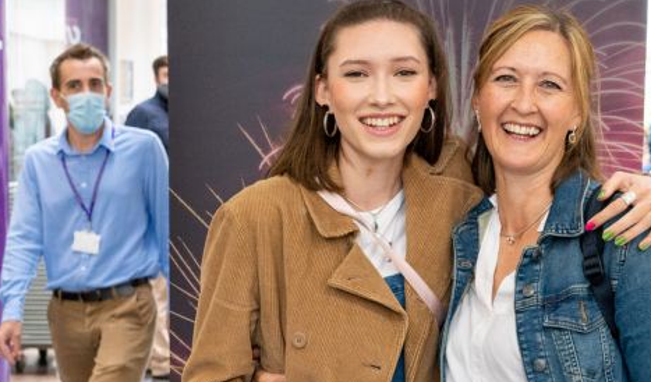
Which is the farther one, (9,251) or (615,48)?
(9,251)

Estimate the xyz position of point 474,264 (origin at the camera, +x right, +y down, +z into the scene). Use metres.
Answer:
(0.21, 0.10, 1.94)

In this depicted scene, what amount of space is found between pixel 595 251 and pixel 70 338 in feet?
10.3

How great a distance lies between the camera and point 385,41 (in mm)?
2063

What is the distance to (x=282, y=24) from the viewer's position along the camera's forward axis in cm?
355

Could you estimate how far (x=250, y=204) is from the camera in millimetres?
2066

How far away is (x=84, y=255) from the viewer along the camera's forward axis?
4.69m

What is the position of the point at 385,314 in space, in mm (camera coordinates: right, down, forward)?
(86, 176, 2001)

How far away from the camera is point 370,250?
2.07 m

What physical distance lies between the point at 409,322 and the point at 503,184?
0.24 meters

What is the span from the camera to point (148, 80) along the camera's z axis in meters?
13.9

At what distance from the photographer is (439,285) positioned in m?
2.02

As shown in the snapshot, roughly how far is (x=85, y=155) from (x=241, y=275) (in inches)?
115

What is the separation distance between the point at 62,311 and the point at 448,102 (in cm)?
279

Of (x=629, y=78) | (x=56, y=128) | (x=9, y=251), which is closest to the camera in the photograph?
(x=629, y=78)

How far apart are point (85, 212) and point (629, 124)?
6.85ft

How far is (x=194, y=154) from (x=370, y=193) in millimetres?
1541

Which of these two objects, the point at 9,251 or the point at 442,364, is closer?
the point at 442,364

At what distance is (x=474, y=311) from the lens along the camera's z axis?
1921mm

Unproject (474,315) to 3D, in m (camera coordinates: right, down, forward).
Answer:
(0.20, 0.17, 1.92)

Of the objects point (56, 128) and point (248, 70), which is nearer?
point (248, 70)

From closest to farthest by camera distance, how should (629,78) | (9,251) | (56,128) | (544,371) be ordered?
(544,371)
(629,78)
(9,251)
(56,128)

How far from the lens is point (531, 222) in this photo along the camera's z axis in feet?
6.36
